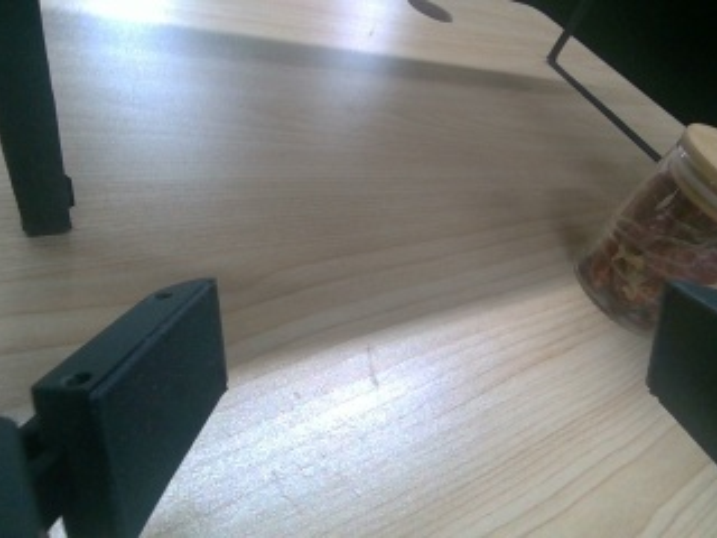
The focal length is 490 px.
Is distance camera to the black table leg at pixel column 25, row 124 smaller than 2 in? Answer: no
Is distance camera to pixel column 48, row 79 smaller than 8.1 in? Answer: yes
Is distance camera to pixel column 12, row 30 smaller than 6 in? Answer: yes
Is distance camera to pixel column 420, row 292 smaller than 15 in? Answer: yes
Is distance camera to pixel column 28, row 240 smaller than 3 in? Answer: no
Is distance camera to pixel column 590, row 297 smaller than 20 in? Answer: yes
